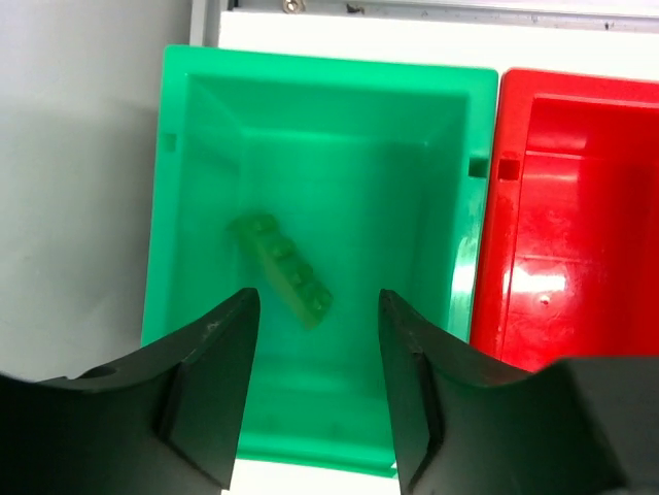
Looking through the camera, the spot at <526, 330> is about 21cm away.
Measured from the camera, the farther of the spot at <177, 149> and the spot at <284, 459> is the spot at <284, 459>.
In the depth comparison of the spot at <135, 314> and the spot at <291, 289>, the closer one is the spot at <291, 289>.
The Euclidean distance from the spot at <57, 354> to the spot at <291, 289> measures 15cm.
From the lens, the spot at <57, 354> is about 23cm away.
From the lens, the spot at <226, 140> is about 19cm away.
